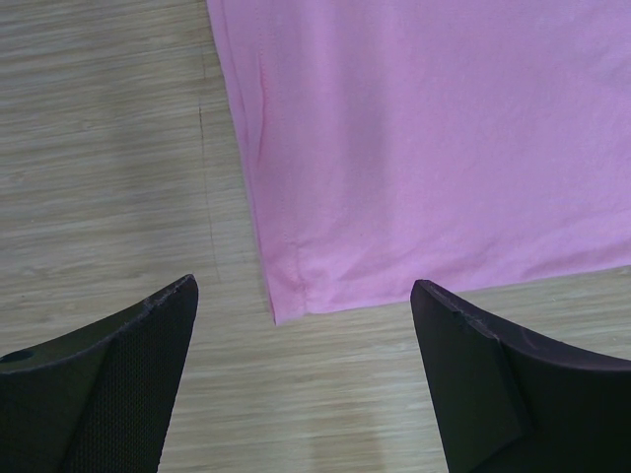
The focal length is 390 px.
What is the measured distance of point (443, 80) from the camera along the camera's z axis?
0.642 feet

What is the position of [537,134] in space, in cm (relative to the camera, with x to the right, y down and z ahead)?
(11.8, -5.5, 20.4)

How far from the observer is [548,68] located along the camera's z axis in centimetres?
19.3

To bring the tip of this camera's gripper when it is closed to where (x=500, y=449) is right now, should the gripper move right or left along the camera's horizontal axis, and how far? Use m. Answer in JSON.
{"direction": "right", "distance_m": 0.043}

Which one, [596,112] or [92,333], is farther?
[596,112]

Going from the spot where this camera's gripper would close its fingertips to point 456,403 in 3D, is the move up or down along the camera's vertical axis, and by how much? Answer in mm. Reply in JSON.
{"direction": "down", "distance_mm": 28}

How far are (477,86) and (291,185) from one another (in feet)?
0.36

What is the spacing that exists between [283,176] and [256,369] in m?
0.13

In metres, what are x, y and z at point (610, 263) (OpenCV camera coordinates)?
(0.176, 0.015, 0.229)

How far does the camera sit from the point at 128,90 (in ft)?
0.65

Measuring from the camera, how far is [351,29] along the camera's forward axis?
0.19 meters

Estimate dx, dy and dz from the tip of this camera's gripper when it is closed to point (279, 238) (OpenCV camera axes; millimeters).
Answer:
(-18, -18, 76)

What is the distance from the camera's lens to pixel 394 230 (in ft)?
0.73

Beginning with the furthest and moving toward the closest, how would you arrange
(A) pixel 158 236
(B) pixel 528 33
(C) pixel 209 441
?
(C) pixel 209 441, (A) pixel 158 236, (B) pixel 528 33

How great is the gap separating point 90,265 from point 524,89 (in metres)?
0.26

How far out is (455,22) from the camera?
187 mm

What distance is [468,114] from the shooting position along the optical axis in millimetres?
201

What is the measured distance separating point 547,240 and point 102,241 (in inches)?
10.33

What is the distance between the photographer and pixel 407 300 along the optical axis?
23.9 centimetres

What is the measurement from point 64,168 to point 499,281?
260 millimetres

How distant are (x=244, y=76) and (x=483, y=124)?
12.7 centimetres

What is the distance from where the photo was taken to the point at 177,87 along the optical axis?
0.20 metres

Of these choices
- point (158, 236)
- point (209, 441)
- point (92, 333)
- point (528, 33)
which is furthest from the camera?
point (209, 441)

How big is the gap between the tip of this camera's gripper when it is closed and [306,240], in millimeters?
78

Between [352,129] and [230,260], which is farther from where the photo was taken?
[230,260]

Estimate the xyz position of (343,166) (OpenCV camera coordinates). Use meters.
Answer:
(0.015, -0.040, 0.211)

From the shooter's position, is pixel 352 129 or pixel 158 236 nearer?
pixel 352 129
